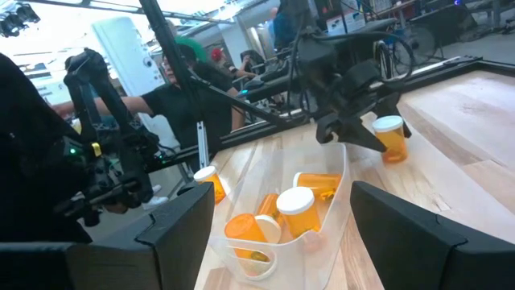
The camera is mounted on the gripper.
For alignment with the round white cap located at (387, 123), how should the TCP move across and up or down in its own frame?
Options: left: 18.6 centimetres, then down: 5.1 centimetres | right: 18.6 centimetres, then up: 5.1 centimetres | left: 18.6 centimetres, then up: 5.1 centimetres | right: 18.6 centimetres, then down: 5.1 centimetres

right: 18.6 centimetres, then down: 5.1 centimetres

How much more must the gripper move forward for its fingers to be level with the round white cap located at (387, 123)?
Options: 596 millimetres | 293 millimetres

293 millimetres

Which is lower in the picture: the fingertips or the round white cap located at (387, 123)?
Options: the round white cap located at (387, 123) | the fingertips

the fingertips

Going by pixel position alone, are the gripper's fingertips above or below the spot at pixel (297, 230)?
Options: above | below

above

